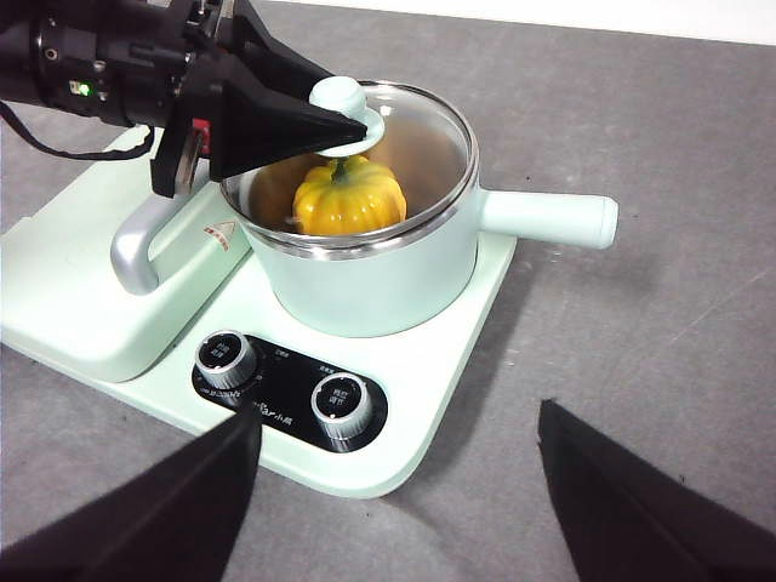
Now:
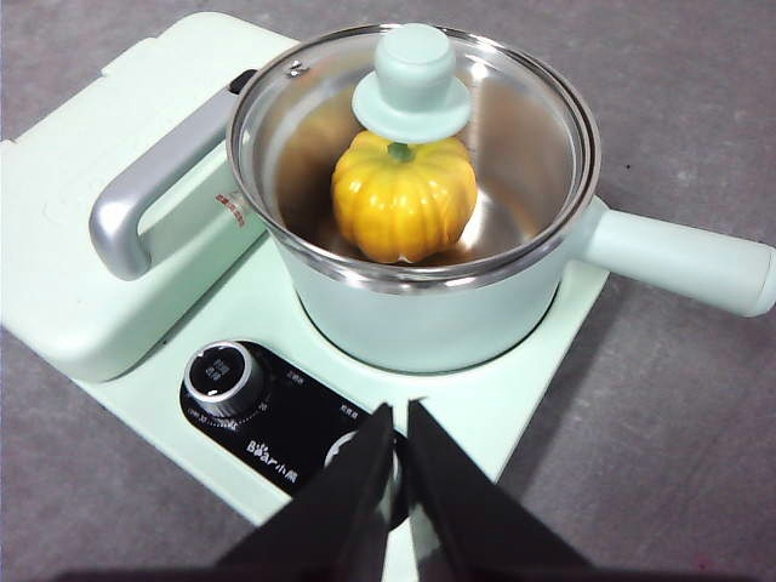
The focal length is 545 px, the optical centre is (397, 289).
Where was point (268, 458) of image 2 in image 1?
[268, 412]
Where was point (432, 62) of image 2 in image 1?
[348, 98]
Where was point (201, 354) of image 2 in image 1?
[206, 342]
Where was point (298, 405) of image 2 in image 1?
[287, 371]
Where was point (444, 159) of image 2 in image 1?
[375, 178]
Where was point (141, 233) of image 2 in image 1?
[150, 259]
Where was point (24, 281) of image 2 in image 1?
[59, 310]
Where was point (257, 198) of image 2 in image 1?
[239, 210]
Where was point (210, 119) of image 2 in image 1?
hidden
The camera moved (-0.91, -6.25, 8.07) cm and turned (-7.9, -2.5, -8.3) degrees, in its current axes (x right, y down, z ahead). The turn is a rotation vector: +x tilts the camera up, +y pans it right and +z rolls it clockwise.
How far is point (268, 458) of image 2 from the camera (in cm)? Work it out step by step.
Same point in image 1: (268, 412)
Lens distortion: small
Corrected for the turn = (268, 412) rotated by (7.9, 2.5, 8.3) degrees = (284, 317)
Disparity in y = 317 − 458 = -141 px
Pixels from centre = 317 − 289 = 28 px
Depth = (focal length × move down − pixels from centre × move ahead) / disparity = (545 × (-6.25) − 28 × 8.07) / (-141) = (-3406.25 − 225.96) / (-141) = -3632.21 / (-141) = 25.8 cm
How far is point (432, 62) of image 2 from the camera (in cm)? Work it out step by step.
Same point in image 1: (348, 98)
Lens distortion: small
Corrected for the turn = (348, 98) rotated by (7.9, 2.5, 8.3) degrees = (405, 6)
Disparity in y = 6 − 62 = -56 px
Pixels from centre = 6 − 289 = -283 px
Depth = (focal length × move down − pixels from centre × move ahead) / disparity = (545 × (-6.25) − (-283) × 8.07) / (-56) = (-3406.25 − (-2283.81)) / (-56) = -1122.44 / (-56) = 20.0 cm
